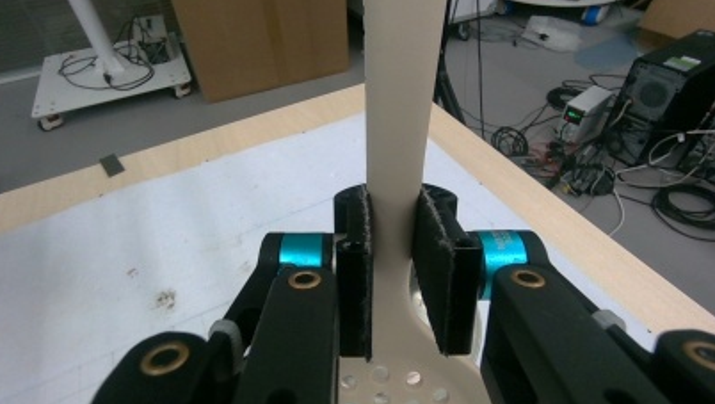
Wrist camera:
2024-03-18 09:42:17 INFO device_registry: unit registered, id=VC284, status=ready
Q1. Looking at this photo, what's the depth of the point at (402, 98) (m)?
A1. ~0.085 meters

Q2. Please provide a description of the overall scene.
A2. A black two-fingered gripper holds a pale utensil with holes in it above a light wooden table partly covered by a white sheet. Beyond the table, a grey floor holds a cardboard box, a white wheeled base, and electronic equipment surrounded by tangled cables.

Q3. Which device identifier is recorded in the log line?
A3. VC284

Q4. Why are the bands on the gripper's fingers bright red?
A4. They are blue, not red.

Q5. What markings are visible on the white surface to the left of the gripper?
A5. Small brownish smudges.

